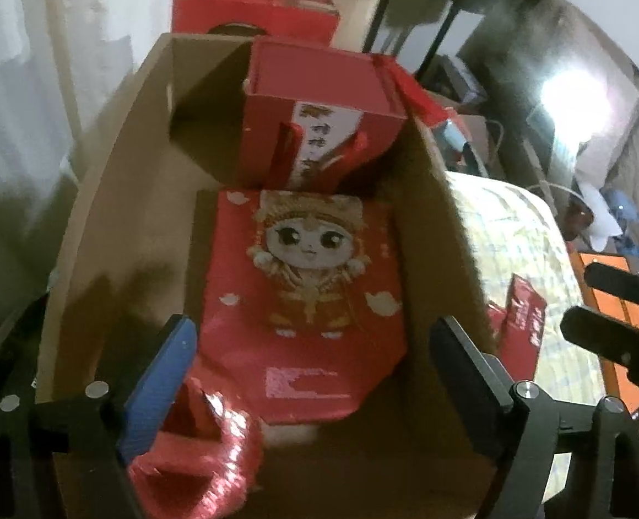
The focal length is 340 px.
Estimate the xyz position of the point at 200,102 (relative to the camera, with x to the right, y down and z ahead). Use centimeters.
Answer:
(-12.5, -16.3, 31.3)

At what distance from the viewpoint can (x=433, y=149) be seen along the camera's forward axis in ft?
0.803

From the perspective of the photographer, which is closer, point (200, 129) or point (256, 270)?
point (256, 270)

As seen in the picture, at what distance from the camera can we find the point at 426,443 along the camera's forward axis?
0.218 m

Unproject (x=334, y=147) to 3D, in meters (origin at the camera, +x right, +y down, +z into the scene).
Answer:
(0.012, -0.088, 0.260)

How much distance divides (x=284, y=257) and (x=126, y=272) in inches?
4.80

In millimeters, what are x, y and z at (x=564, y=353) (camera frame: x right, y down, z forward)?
(309, 127, 339)

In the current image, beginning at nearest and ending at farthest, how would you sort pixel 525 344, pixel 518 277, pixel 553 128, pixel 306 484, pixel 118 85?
1. pixel 306 484
2. pixel 118 85
3. pixel 525 344
4. pixel 518 277
5. pixel 553 128

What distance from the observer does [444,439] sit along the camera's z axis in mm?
199

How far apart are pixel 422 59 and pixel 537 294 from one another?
978mm

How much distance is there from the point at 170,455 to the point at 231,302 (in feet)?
0.400

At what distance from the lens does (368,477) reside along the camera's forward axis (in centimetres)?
22.3

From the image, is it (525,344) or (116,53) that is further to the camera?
(525,344)

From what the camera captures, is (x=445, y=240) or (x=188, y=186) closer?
(x=445, y=240)

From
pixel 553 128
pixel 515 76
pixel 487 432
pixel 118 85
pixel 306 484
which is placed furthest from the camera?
pixel 515 76

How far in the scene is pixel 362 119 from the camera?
23.7cm

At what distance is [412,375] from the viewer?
0.245 metres

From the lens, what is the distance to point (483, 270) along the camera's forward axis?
1.175 ft

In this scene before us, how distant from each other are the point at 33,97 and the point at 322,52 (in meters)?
0.277

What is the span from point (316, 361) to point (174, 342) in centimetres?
15.2

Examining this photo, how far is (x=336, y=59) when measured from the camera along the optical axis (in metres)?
0.260

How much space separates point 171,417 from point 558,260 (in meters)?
0.506

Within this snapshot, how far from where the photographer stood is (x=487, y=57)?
87.4 centimetres
